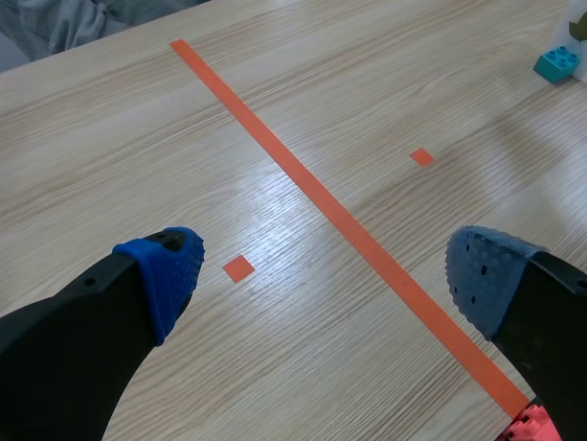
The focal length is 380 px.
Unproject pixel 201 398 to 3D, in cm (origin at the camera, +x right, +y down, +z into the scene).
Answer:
(-6.5, 12.6, 26.1)

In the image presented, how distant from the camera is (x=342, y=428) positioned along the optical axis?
25.1 centimetres

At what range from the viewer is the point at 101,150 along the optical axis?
15.40 inches

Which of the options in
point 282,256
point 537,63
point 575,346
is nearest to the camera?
point 575,346

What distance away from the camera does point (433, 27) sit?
1.694ft

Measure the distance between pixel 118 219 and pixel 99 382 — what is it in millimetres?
293

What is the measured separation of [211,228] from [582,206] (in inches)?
13.79

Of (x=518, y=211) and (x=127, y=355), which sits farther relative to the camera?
(x=518, y=211)

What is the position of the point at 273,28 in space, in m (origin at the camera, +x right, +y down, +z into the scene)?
(-0.027, -0.261, 0.514)

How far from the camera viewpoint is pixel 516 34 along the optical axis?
1.664 feet

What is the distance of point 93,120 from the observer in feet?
1.36

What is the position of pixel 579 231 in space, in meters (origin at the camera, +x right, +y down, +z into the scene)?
(0.261, 0.010, 0.337)

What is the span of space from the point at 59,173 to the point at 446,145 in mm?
397

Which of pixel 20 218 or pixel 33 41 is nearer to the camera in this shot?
pixel 20 218

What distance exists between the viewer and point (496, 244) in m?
0.10

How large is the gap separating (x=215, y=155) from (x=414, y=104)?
0.23m

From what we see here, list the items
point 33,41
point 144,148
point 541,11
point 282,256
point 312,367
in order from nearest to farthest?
1. point 312,367
2. point 282,256
3. point 144,148
4. point 541,11
5. point 33,41

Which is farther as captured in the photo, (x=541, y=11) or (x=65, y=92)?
(x=541, y=11)

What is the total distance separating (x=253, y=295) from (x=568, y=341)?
245mm

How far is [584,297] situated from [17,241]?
39.8 centimetres

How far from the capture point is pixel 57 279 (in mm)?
312

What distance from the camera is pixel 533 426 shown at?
236 mm

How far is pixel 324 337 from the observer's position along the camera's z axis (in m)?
0.28
